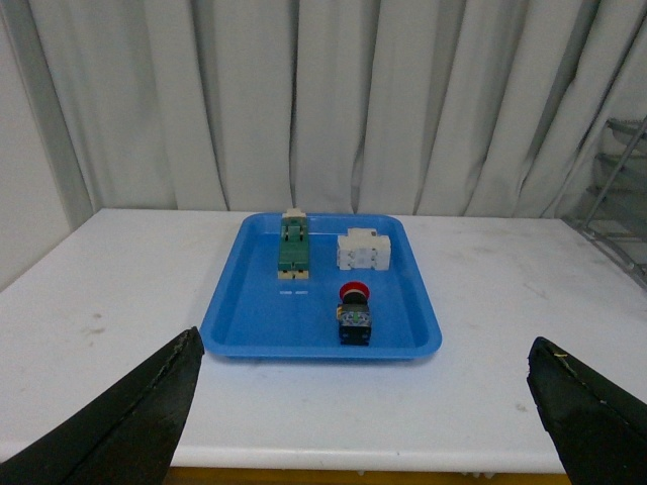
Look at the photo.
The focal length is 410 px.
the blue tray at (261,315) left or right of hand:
left
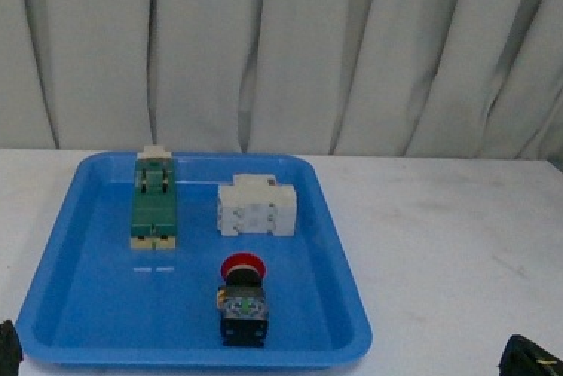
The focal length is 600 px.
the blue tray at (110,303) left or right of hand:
left
